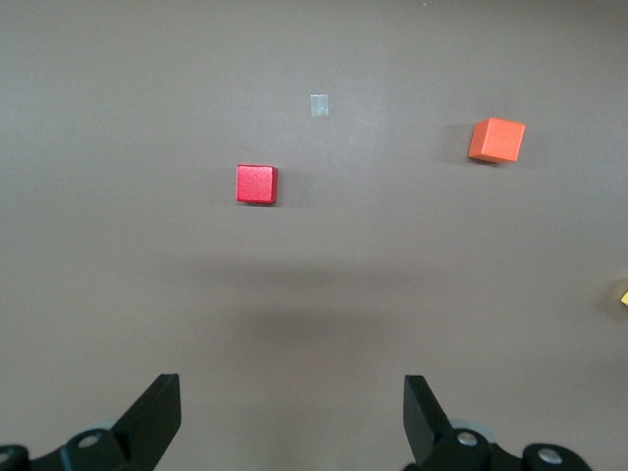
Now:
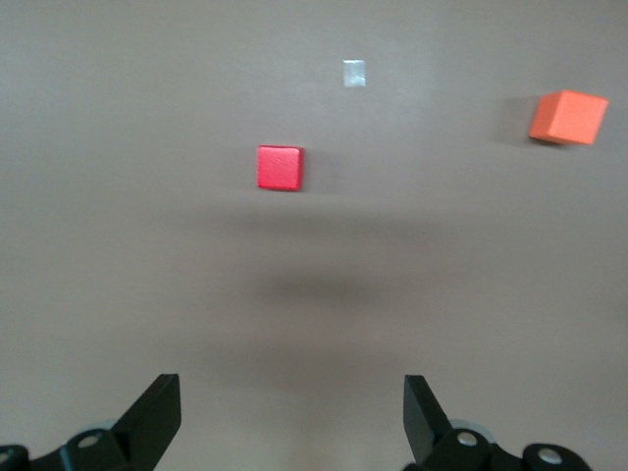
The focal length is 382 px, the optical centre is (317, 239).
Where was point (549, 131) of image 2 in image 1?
[481, 151]
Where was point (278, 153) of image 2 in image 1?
[254, 171]
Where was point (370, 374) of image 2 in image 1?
[342, 374]
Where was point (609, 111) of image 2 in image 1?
[527, 134]
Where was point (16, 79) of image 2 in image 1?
[23, 110]
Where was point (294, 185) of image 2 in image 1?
[270, 199]
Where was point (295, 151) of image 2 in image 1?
[270, 169]
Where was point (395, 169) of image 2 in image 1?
[357, 185]
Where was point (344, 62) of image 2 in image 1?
[311, 96]
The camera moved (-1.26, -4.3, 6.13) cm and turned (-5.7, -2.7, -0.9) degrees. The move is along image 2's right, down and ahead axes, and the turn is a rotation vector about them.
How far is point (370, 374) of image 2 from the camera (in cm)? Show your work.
Same point in image 1: (342, 374)
Lens distortion: small
Without the rotation = (342, 374) rotated by (5.7, 2.7, 0.9) degrees = (357, 334)
Shift in y = 334 - 374 = -40 px
Pixels from centre = 334 - 239 = 95 px
Depth = (focal length * move down - pixels from centre * move ahead) / shift = (382 * (-4.3) - 95 * 6.13) / (-40) = (-1642.6 - 582.35) / (-40) = -2224.95 / (-40) = 55.6 cm
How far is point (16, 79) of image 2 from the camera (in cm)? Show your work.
Same point in image 1: (23, 110)
Lens distortion: small
Without the rotation = (23, 110) rotated by (5.7, 2.7, 0.9) degrees = (42, 67)
Shift in x = 42 - 16 = 26 px
Pixels from centre = 42 - 317 = -275 px
Depth = (focal length * move right - pixels from centre * move ahead) / shift = (382 * (-1.26) - (-275) * 6.13) / 26 = (-481.32 - (-1685.75)) / 26 = 1204.43 / 26 = 46.3 cm
